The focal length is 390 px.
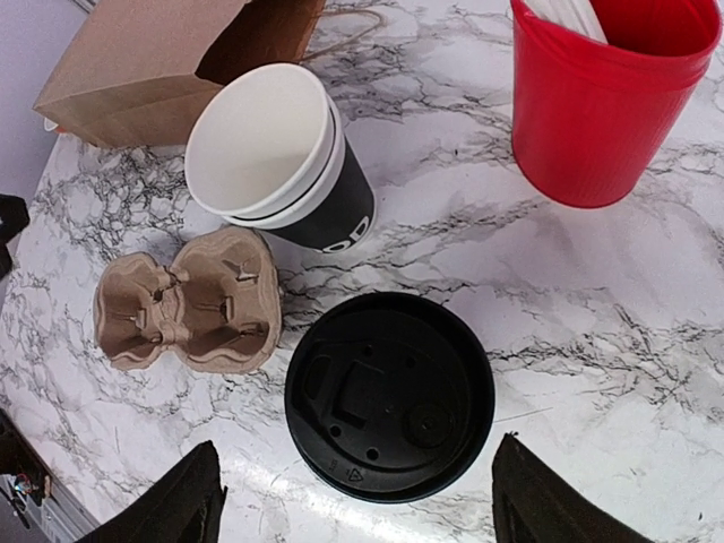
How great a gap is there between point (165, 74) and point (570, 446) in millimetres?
391

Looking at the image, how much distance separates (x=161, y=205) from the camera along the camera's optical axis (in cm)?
37.7

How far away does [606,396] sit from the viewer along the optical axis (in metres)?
0.21

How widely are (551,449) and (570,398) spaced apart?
0.04 metres

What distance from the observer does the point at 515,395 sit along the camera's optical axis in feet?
0.75

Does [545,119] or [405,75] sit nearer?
[545,119]

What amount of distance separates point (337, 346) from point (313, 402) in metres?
0.02

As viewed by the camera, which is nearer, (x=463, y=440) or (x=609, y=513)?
(x=463, y=440)

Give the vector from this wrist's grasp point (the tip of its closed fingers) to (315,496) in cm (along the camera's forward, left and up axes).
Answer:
(16.1, 2.9, -11.6)

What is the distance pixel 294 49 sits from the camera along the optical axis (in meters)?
0.36

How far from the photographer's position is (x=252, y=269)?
30.1cm

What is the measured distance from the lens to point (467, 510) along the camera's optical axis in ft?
0.72

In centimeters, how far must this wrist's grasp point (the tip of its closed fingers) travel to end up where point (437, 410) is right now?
5.0

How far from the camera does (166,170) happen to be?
0.39m

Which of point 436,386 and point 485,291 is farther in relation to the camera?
point 485,291

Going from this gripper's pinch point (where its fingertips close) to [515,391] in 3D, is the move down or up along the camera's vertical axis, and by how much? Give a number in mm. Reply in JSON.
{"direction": "down", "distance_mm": 28}

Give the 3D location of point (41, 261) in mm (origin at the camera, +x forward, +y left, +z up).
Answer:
(456, 465, 9)

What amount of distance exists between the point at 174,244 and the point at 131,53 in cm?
19.1

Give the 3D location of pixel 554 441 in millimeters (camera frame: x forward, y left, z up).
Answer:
(213, -131, -112)

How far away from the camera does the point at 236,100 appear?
0.644 feet

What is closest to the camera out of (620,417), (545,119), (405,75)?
(545,119)

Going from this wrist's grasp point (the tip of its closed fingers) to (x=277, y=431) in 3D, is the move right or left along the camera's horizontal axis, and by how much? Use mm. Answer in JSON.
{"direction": "left", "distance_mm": 58}

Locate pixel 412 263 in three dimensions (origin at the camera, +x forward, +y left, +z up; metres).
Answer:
(0.274, -0.042, 0.004)

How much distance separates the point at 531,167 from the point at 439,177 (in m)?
0.07

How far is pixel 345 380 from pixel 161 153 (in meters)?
0.38

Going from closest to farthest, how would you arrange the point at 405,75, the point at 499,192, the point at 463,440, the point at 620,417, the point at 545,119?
1. the point at 463,440
2. the point at 545,119
3. the point at 620,417
4. the point at 499,192
5. the point at 405,75

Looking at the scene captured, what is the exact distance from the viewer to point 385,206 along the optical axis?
291 mm
